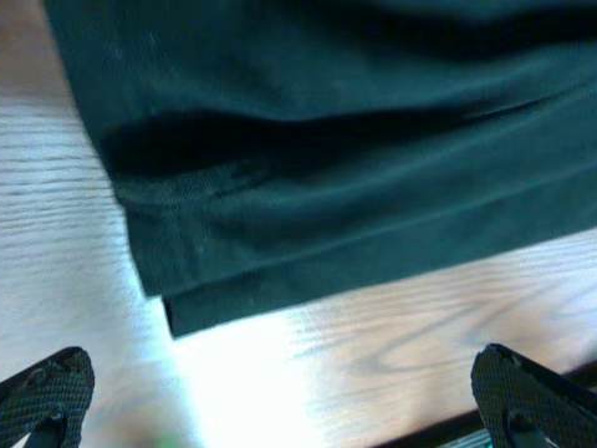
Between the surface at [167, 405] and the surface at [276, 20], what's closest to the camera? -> surface at [276, 20]
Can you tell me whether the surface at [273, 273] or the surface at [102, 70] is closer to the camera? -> surface at [102, 70]
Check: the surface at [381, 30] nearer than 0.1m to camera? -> No.
